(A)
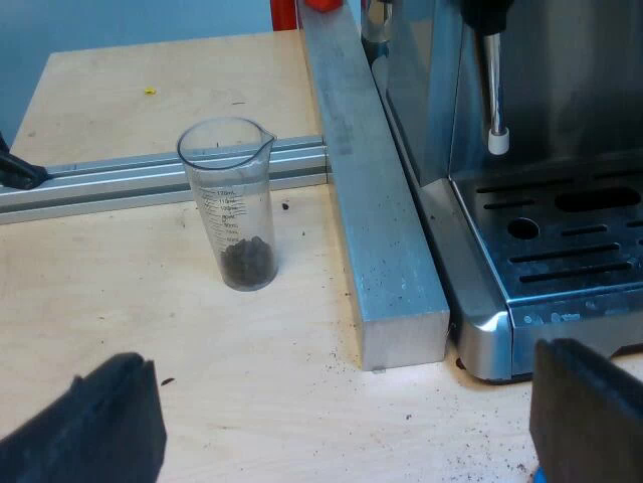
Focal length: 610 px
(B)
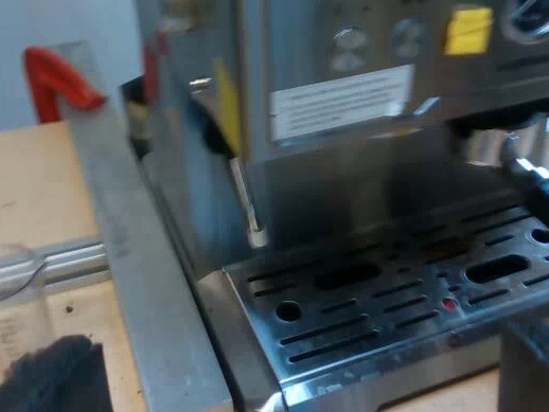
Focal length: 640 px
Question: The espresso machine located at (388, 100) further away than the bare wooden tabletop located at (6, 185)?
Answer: No

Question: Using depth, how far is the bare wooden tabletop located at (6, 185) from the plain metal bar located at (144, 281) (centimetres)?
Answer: 25.0 cm

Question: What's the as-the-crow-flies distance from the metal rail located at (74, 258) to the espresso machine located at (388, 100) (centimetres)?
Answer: 32.3 cm

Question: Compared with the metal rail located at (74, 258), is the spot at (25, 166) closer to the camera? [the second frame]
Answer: No

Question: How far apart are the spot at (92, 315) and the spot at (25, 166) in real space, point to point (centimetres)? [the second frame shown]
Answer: 22.9 cm

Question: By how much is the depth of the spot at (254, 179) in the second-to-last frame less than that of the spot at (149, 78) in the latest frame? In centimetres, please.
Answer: 11.5 cm

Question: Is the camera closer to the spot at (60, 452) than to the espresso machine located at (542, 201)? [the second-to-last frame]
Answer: Yes

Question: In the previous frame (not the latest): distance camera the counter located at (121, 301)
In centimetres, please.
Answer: 42.3 cm

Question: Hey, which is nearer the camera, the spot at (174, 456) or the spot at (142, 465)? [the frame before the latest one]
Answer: The spot at (142, 465)

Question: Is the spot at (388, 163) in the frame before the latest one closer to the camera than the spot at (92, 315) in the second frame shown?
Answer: Yes

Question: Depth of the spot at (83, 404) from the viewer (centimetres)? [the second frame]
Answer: 10.5 cm

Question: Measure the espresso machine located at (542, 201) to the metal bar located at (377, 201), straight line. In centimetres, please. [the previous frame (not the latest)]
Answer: 10.5 cm

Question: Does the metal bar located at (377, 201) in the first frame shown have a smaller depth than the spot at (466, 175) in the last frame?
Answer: Yes

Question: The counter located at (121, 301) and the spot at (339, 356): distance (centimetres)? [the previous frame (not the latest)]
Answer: 15.8 cm

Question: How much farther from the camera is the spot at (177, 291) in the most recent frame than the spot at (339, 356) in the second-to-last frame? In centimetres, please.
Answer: 8.3 cm

